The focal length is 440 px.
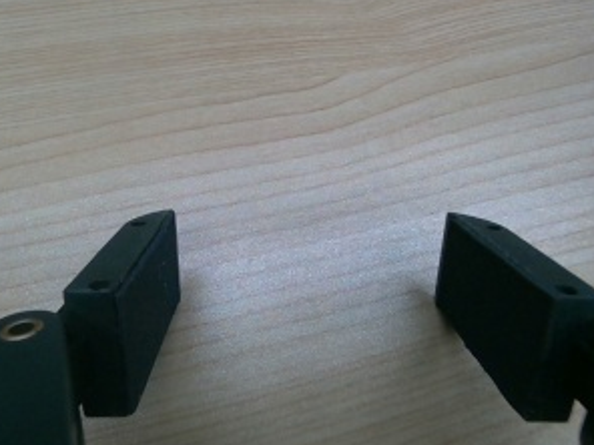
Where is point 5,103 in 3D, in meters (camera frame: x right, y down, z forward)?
(-0.095, -0.039, 0.134)

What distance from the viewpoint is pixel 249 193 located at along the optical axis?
0.125 m

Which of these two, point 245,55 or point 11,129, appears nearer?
point 11,129

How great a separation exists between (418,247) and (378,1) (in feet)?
0.340

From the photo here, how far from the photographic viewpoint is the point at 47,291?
107 mm

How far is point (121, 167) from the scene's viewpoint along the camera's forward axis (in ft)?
0.413

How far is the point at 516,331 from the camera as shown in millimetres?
71

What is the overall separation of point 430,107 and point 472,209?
38mm

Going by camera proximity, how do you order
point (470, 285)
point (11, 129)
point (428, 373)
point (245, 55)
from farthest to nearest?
point (245, 55) > point (11, 129) > point (428, 373) > point (470, 285)

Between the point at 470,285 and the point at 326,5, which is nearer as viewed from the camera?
the point at 470,285

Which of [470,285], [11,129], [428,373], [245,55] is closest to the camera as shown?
[470,285]

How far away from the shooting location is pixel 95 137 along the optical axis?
0.130m

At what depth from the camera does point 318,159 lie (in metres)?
0.132

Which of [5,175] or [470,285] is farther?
[5,175]

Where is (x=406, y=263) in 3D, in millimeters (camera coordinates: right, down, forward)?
(29, 11, 118)

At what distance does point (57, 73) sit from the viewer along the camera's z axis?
0.142 meters

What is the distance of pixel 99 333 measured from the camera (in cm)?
6.6

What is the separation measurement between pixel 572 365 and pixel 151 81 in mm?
136

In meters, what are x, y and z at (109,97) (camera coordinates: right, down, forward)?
(-0.062, -0.041, 0.138)

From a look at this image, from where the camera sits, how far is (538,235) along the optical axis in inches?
4.91

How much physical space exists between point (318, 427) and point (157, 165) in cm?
8.4

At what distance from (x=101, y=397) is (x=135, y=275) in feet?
0.066

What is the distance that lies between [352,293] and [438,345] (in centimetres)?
2.4
